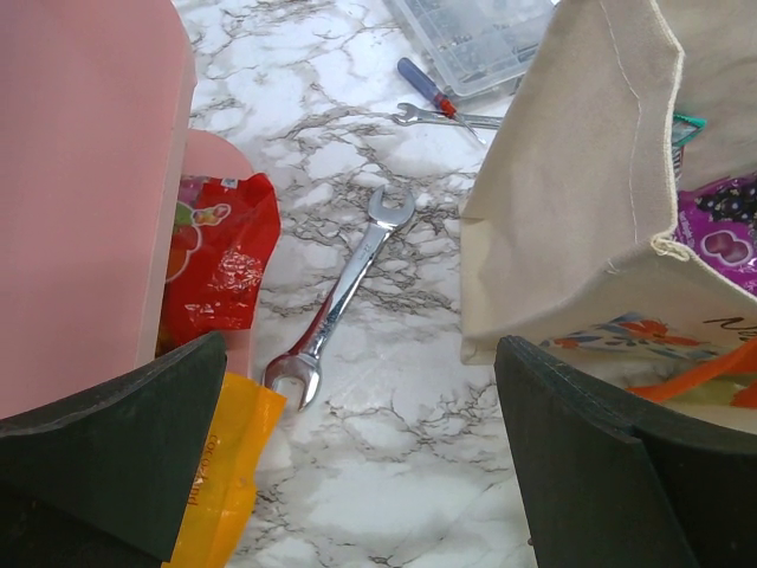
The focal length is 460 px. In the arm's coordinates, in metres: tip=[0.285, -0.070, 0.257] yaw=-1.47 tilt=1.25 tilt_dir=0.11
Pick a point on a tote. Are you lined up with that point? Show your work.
Tote: at (574, 265)
Going straight down, the gripper lands at: (381, 423)
Error right in the image ≈ 0.099 m
Error up in the image ≈ 0.057 m
Image right, in the arm's axes = (cos(yaw), sin(yaw)) = (cos(-1.47), sin(-1.47)) = (0.101, -0.995)
Image up, in the arm's axes = (-sin(yaw), cos(yaw)) = (0.995, 0.101)
Move = error right * image right + error up * image up = 0.099 * (0.101, -0.995) + 0.057 * (0.995, 0.101) = (0.067, -0.093) m
New position = tip + move = (0.285, -0.070) + (0.067, -0.093) = (0.352, -0.163) m
Length of the move = sqrt(0.067^2 + (-0.093)^2) = 0.115 m
Lined up (within 0.02 m)? 0.115 >= 0.02, so no
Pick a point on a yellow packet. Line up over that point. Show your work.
Yellow packet: at (248, 408)
Going straight down, the gripper lands at: (381, 423)
Error right in the image ≈ -0.089 m
Error up in the image ≈ 0.004 m
Image right, in the arm's axes = (cos(yaw), sin(yaw)) = (cos(-1.47), sin(-1.47)) = (0.101, -0.995)
Image up, in the arm's axes = (-sin(yaw), cos(yaw)) = (0.995, 0.101)
Move = error right * image right + error up * image up = -0.089 * (0.101, -0.995) + 0.004 * (0.995, 0.101) = (-0.005, 0.089) m
New position = tip + move = (0.285, -0.070) + (-0.005, 0.089) = (0.280, 0.019) m
Length of the move = sqrt((-0.005)^2 + 0.089^2) = 0.089 m
Lined up already (within 0.02 m)? 0.089 >= 0.02, so no
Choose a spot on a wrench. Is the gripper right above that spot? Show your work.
Wrench: at (298, 366)
Going straight down, the gripper lands at: (381, 423)
Error right in the image ≈ -0.069 m
Error up in the image ≈ 0.046 m
Image right, in the arm's axes = (cos(yaw), sin(yaw)) = (cos(-1.47), sin(-1.47)) = (0.101, -0.995)
Image up, in the arm's axes = (-sin(yaw), cos(yaw)) = (0.995, 0.101)
Move = error right * image right + error up * image up = -0.069 * (0.101, -0.995) + 0.046 * (0.995, 0.101) = (0.039, 0.073) m
New position = tip + move = (0.285, -0.070) + (0.039, 0.073) = (0.324, 0.003) m
Length of the move = sqrt(0.039^2 + 0.073^2) = 0.083 m
Lined up (within 0.02 m)? 0.083 >= 0.02, so no
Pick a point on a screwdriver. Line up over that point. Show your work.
Screwdriver: at (408, 70)
Going straight down, the gripper lands at: (381, 423)
Error right in the image ≈ 0.029 m
Error up in the image ≈ 0.353 m
Image right, in the arm's axes = (cos(yaw), sin(yaw)) = (cos(-1.47), sin(-1.47)) = (0.101, -0.995)
Image up, in the arm's axes = (-sin(yaw), cos(yaw)) = (0.995, 0.101)
Move = error right * image right + error up * image up = 0.029 * (0.101, -0.995) + 0.353 * (0.995, 0.101) = (0.354, 0.007) m
New position = tip + move = (0.285, -0.070) + (0.354, 0.007) = (0.639, -0.063) m
Length of the move = sqrt(0.354^2 + 0.007^2) = 0.354 m
Lined up already (within 0.02 m)? 0.354 >= 0.02, so no
